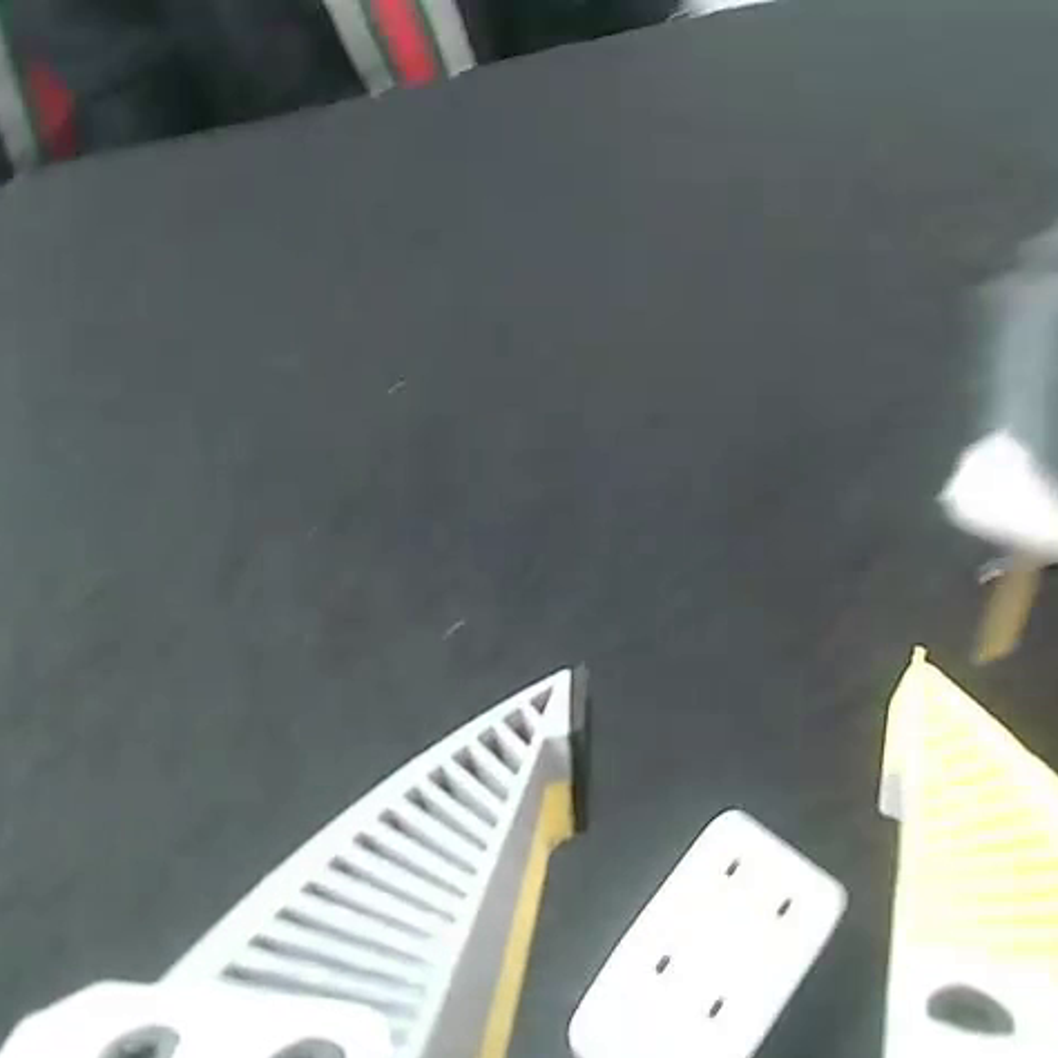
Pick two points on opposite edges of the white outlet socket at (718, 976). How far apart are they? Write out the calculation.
Physical size ≈ 3.9 cm
Endpoints: (634, 920), (777, 1015)
Apparent size = √((777 − 634)² + (1015 − 920)²) = 172 px
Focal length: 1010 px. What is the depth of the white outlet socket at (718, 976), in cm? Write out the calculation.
Depth = focal length × physical size ÷ apparent size = 1010 × 3.9 ÷ 172 = 22.9 cm
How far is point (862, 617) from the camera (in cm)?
28.4
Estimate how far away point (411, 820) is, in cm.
10.2
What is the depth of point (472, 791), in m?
0.106
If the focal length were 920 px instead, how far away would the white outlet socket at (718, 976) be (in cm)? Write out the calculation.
Depth = focal length × physical size ÷ apparent size = 920 × 3.9 ÷ 172 = 20.9 cm
